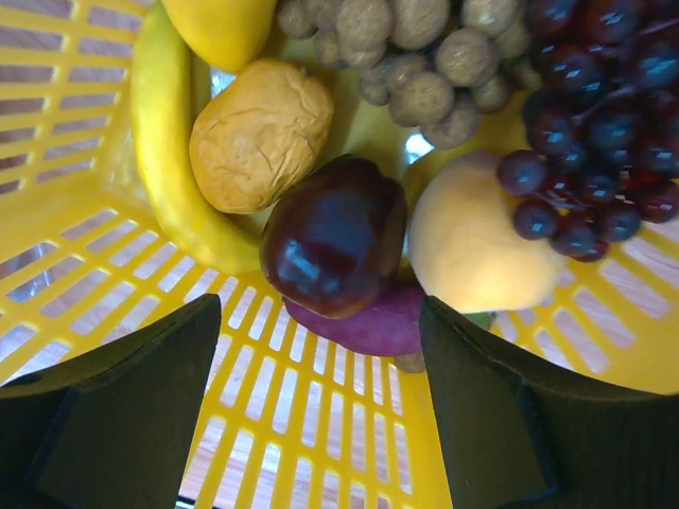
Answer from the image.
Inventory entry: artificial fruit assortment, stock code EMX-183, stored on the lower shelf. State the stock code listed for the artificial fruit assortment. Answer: The stock code is EMX-183.
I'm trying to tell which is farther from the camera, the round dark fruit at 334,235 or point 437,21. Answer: In terms of distance to the camera, between the round dark fruit at 334,235 and point 437,21 the larger belongs to the round dark fruit at 334,235.
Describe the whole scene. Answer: Several fruits, which look artificial, are gathered in a yellow slotted basket, including a banana, dark grapes, a cluster of round brown fruits and a shiny dark red fruit. There is also a wrinkled orange-yellow fruit, a pale peach-coloured one and a purple item partly hidden underneath. Two dark gripper fingers reach in from the bottom of the view.
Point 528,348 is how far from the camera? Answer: Looking through the camera, point 528,348 is about 22.2 cm away.
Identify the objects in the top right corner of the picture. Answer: They are a bunch of dark red or purple grapes.
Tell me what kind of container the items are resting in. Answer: They are in a yellow plastic basket with slotted sides.
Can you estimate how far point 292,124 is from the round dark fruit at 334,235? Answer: Between the round dark fruit at 334,235 and point 292,124, the distance is 5.7 cm.
